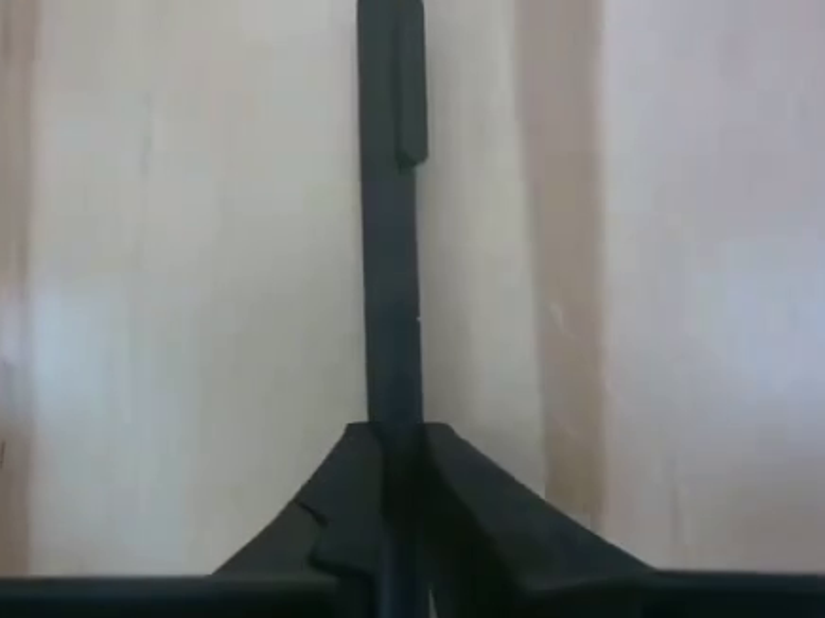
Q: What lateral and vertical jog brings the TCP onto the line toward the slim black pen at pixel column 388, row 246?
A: Left: 2mm / up: 35mm.
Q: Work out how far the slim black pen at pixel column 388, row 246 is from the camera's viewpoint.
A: ~101mm.
